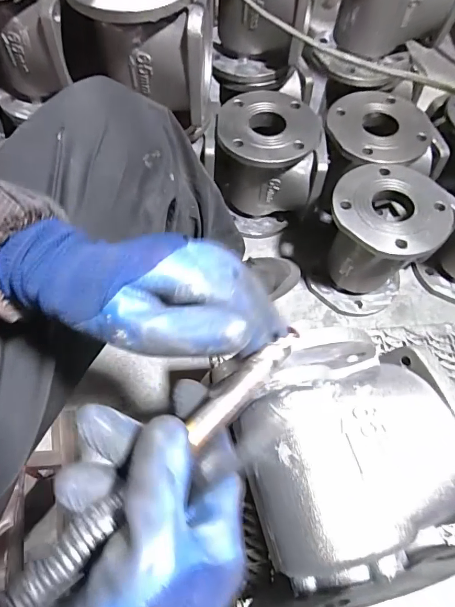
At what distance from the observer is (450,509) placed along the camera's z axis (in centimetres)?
30.1

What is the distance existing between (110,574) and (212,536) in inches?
1.96

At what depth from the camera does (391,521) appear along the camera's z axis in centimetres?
27.7

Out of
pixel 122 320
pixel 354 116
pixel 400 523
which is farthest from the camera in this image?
pixel 354 116

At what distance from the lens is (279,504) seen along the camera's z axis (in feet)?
0.969

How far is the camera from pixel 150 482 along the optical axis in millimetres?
162

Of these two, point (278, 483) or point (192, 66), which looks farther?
point (192, 66)

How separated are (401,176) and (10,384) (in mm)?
639

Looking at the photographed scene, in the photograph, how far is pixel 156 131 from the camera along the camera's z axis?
344 mm

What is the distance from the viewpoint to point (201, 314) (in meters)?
0.214

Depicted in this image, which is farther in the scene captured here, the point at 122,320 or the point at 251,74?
the point at 251,74

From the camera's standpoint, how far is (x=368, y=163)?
68.5 centimetres

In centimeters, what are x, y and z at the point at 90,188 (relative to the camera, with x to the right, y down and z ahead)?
(-11.3, -9.3, 32.3)

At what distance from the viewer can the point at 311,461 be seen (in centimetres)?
29.2

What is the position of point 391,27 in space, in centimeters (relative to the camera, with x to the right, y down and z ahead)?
(26.9, -45.1, 70.5)

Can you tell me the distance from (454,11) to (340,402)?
0.729m

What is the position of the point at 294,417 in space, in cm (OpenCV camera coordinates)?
(5.4, 9.3, 30.9)

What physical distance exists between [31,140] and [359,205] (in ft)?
1.590

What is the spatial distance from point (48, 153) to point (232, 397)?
0.242 m

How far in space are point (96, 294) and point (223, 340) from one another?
0.245 feet

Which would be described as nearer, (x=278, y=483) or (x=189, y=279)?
(x=189, y=279)

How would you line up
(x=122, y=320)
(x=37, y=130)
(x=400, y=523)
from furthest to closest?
1. (x=37, y=130)
2. (x=400, y=523)
3. (x=122, y=320)

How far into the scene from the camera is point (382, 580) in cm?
26.1
